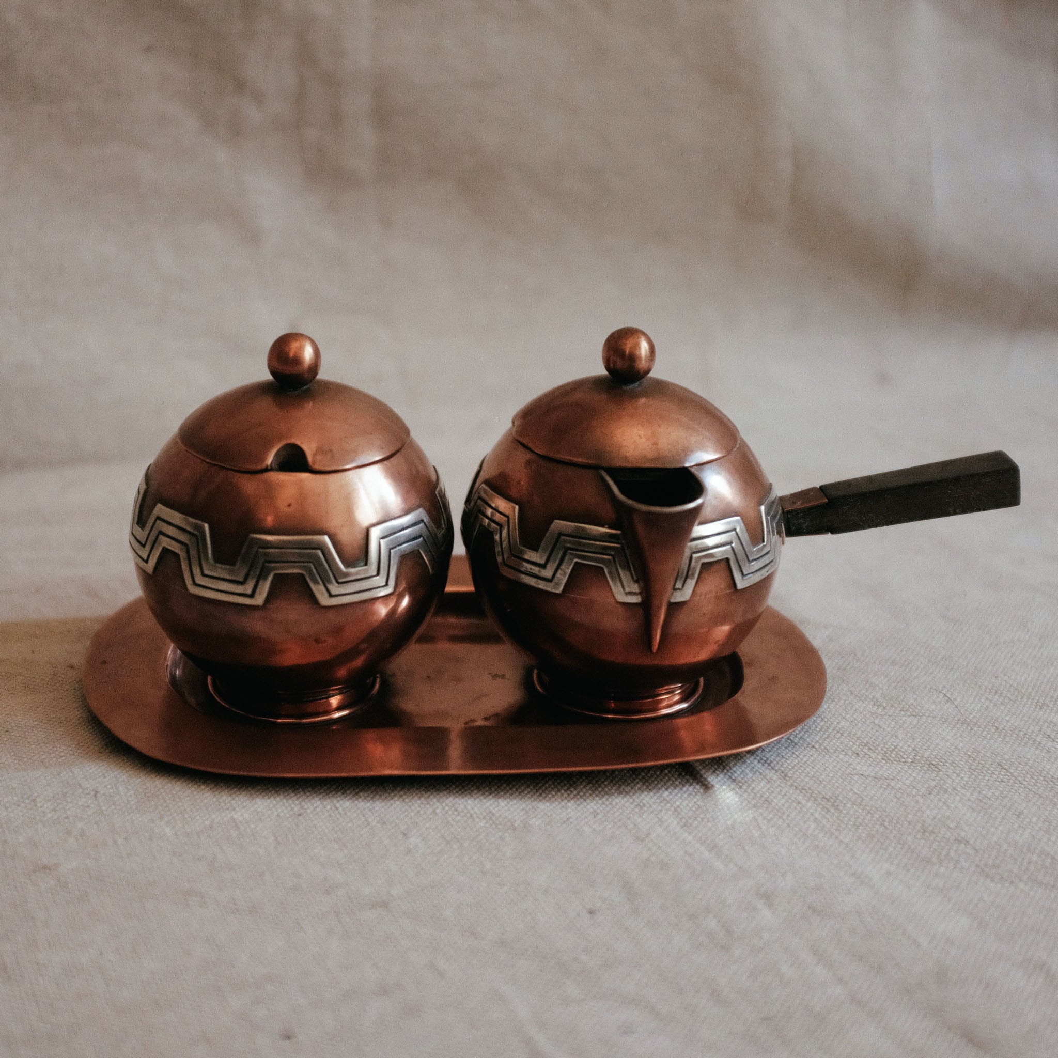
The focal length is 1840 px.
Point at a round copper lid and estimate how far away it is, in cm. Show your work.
Position in the image: (293, 420)
Edges: (181, 424), (403, 420)
Size in the image = √((403 − 181)² + (424 − 420)²) = 222 px
Physical size ≈ 6.2 cm
Distance = focal length × physical size / size in the image = 1840 × 6.2 / 222 = 51.4 cm
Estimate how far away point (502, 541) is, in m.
0.528
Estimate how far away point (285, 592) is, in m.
0.510
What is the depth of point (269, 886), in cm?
49.2
